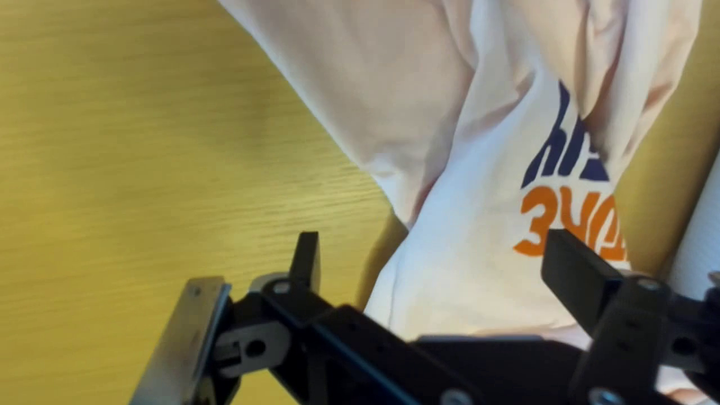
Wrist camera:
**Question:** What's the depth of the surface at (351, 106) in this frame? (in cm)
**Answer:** The depth is 21.6 centimetres.

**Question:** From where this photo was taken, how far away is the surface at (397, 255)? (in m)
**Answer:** Approximately 0.259 metres.

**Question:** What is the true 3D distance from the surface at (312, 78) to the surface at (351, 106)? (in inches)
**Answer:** About 1.0 inches.

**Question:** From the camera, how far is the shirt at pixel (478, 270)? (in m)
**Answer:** Roughly 0.254 metres from the viewpoint.

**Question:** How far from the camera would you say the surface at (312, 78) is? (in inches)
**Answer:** The depth is 8.2 inches.

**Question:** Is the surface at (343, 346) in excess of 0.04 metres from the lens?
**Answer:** yes

